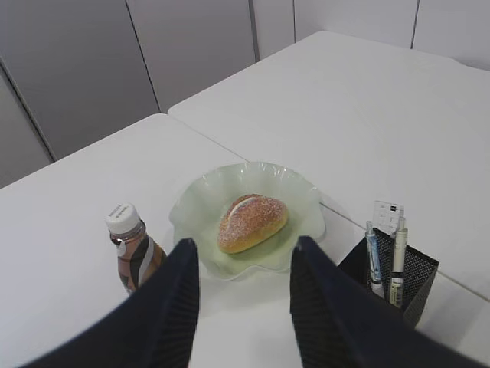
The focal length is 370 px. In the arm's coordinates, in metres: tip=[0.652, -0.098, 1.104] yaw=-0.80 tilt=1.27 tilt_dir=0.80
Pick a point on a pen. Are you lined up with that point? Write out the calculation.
Pen: at (377, 283)
Spot straight below the gripper: below the image
Gap right in the image ≈ 0.120 m
Gap up in the image ≈ 0.138 m
Image right, in the arm's axes = (cos(yaw), sin(yaw)) = (cos(-0.80), sin(-0.80)) = (0.697, -0.717)
Image up, in the arm's axes = (-sin(yaw), cos(yaw)) = (0.717, 0.697)
Move = gap right × image right + gap up × image up = 0.120 × (0.697, -0.717) + 0.138 × (0.717, 0.697) = (0.183, 0.010) m
Goal = tip + move = (0.652, -0.098) + (0.183, 0.010) = (0.835, -0.088) m
Distance to move = √(0.183² + 0.010²) = 0.183 m
Lined up (within 0.02 m)? 0.183 ≥ 0.02, so no
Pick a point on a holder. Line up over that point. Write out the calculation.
Holder: at (421, 267)
Spot straight below the gripper: below the image
Gap right in the image ≈ 0.164 m
Gap up in the image ≈ 0.145 m
Image right, in the arm's axes = (cos(yaw), sin(yaw)) = (cos(-0.80), sin(-0.80)) = (0.697, -0.717)
Image up, in the arm's axes = (-sin(yaw), cos(yaw)) = (0.717, 0.697)
Move = gap right × image right + gap up × image up = 0.164 × (0.697, -0.717) + 0.145 × (0.717, 0.697) = (0.218, -0.017) m
Goal = tip + move = (0.652, -0.098) + (0.218, -0.017) = (0.870, -0.115) m
Distance to move = √(0.218² + (-0.017)²) = 0.219 m
Lined up before the move (within 0.02 m)? 0.219 ≥ 0.02, so no
